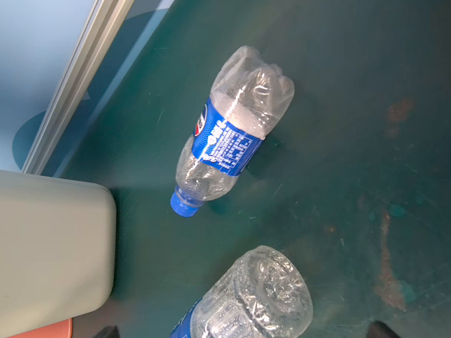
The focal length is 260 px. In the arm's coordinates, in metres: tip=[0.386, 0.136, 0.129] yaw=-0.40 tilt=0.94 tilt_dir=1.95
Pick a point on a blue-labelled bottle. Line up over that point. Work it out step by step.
Blue-labelled bottle: pixel (252, 93)
Going straight down, the gripper lands at: (350, 286)
Offset right in the image ≈ -0.044 m
Offset up in the image ≈ 0.129 m
Image right, in the arm's axes = (cos(yaw), sin(yaw)) = (cos(-0.40), sin(-0.40)) = (0.921, -0.389)
Image up, in the arm's axes = (-sin(yaw), cos(yaw)) = (0.389, 0.921)
Move = offset right · image right + offset up · image up = -0.044 · (0.921, -0.389) + 0.129 · (0.389, 0.921) = (0.010, 0.136) m
Goal = tip + move = (0.386, 0.136) + (0.010, 0.136) = (0.396, 0.272) m
Length of the move = √(0.010² + 0.136²) = 0.136 m
Lined up to begin with (within 0.02 m)? 0.136 ≥ 0.02, so no
